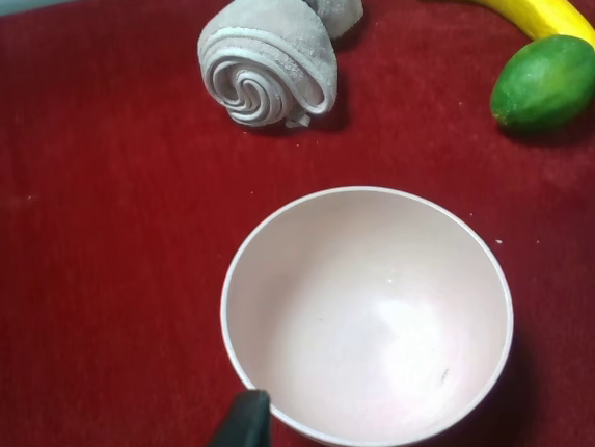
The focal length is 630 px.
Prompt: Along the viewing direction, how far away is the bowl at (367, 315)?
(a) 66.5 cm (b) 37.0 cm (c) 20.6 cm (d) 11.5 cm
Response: (b) 37.0 cm

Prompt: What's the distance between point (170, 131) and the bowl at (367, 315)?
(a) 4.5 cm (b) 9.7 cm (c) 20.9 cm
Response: (c) 20.9 cm

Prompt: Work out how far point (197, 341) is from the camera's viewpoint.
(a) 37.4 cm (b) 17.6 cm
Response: (a) 37.4 cm

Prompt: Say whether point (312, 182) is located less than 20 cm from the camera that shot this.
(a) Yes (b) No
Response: (b) No

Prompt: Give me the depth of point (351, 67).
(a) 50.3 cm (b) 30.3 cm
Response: (a) 50.3 cm

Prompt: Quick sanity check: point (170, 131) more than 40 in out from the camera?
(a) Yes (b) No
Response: (b) No

